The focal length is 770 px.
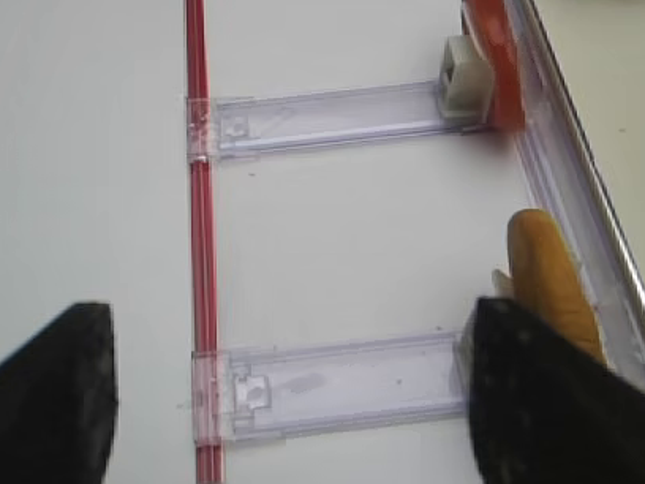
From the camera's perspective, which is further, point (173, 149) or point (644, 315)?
point (173, 149)

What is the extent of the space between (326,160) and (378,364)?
10.9 centimetres

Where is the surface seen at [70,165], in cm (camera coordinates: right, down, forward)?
(-12.9, -3.9, 38.8)

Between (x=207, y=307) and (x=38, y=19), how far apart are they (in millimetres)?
214

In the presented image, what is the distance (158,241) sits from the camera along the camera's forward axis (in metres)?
0.37

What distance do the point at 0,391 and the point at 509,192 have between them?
1.052ft

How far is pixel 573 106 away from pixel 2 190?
285 millimetres

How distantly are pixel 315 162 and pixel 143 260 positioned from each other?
0.324 feet

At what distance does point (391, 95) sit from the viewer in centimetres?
40.9

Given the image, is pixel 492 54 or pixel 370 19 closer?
pixel 492 54

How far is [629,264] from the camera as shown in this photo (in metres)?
0.34

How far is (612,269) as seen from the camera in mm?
348

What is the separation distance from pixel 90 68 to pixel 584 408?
38.4cm

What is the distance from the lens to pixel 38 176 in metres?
0.39

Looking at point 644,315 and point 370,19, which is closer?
point 644,315

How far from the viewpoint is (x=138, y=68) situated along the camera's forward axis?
420 millimetres

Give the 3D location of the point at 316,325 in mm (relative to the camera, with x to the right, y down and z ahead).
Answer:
(-3, 37, 349)

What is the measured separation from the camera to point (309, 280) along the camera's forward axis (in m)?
0.36

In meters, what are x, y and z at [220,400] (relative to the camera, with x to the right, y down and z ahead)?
(-0.043, 0.066, 0.330)

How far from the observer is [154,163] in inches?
15.30

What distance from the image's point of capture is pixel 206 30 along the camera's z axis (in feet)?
1.42
